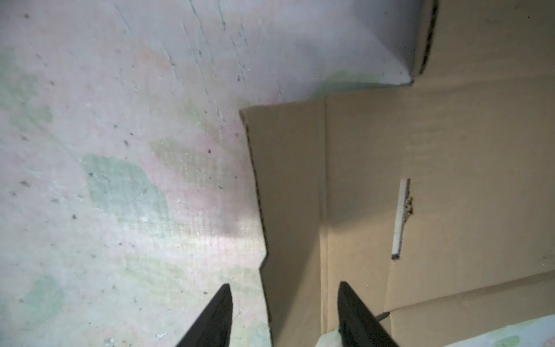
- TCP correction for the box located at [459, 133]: Right: 10.9 centimetres, up: 5.9 centimetres.
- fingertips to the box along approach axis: 5.5 centimetres.
